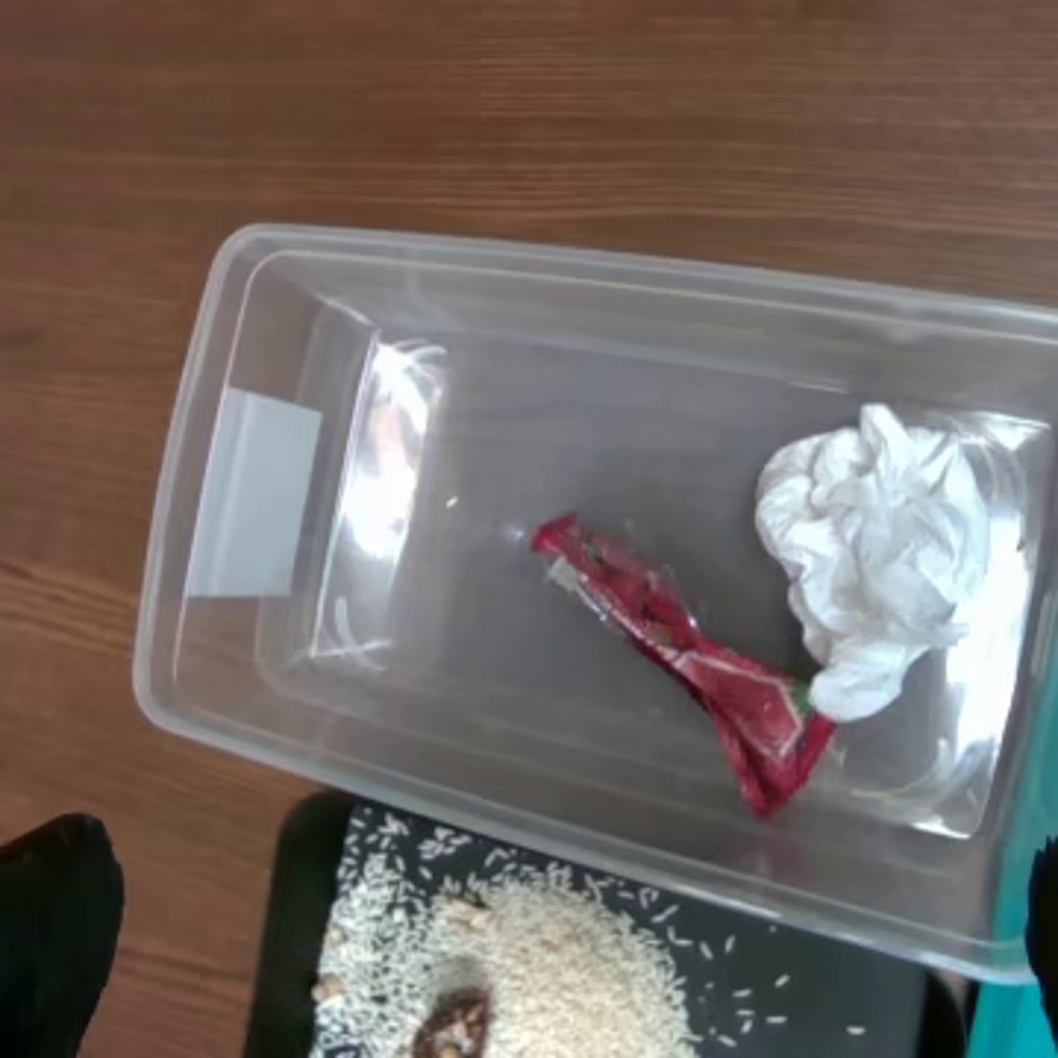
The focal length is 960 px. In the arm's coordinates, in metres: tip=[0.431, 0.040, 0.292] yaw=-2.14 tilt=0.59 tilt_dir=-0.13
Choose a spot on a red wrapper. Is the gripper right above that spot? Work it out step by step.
Red wrapper: pixel (774, 736)
Spot straight below the gripper: (775, 674)
Offset right in the image ≈ -0.001 m
Offset up in the image ≈ -0.023 m
Image right, in the arm's axes = (cos(yaw), sin(yaw)) = (cos(-2.14), sin(-2.14)) = (-0.539, -0.842)
Image up, in the arm's axes = (-sin(yaw), cos(yaw)) = (0.842, -0.539)
Move = offset right × image right + offset up × image up = -0.001 × (-0.539, -0.842) + (-0.023) × (0.842, -0.539) = (-0.019, 0.013) m
Target = tip + move = (0.431, 0.040) + (-0.019, 0.013) = (0.412, 0.053) m
Length of the move = √((-0.019)² + 0.013²) = 0.023 m
Lined up (within 0.02 m)? 0.023 ≥ 0.02, so no
